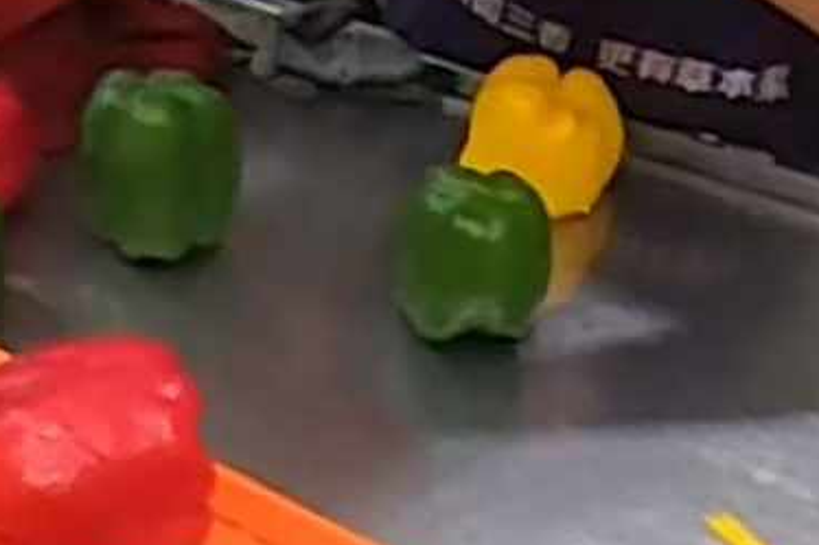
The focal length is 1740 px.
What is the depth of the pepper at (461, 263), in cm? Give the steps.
Edges: (446, 164), (446, 342)
Actual size ~ 10.0 cm
Apparent size = 342 - 164 = 178 px
Depth = focal length * actual size / apparent size = 1740 * 10.0 / 178 = 97.8 cm
